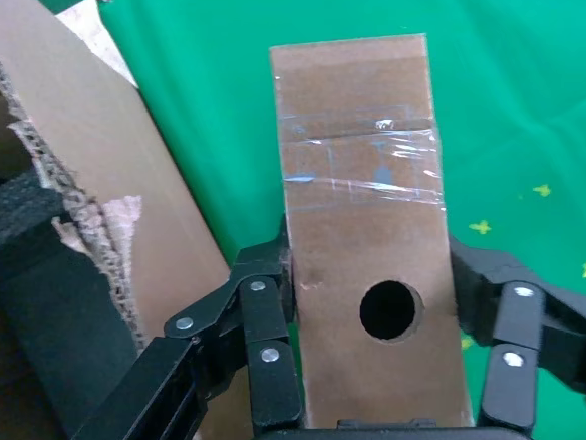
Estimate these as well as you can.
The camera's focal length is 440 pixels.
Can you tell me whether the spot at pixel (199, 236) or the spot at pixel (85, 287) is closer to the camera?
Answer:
The spot at pixel (199, 236).
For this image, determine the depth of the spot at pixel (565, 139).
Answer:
37.1 cm from the camera.
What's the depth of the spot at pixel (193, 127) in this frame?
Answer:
Depth: 38.4 cm.
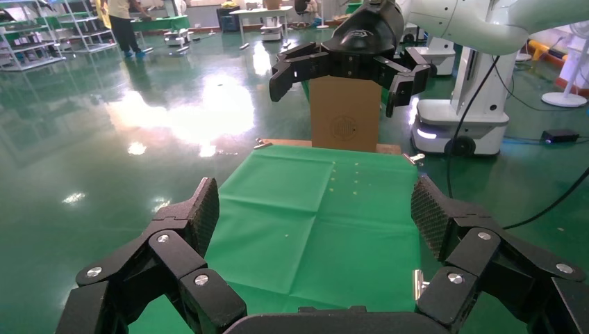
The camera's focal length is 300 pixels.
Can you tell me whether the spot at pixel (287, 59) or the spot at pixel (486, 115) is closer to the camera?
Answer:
The spot at pixel (287, 59).
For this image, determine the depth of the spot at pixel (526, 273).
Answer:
9.5 cm from the camera.
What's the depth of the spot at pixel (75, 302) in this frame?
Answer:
Depth: 8.2 cm.
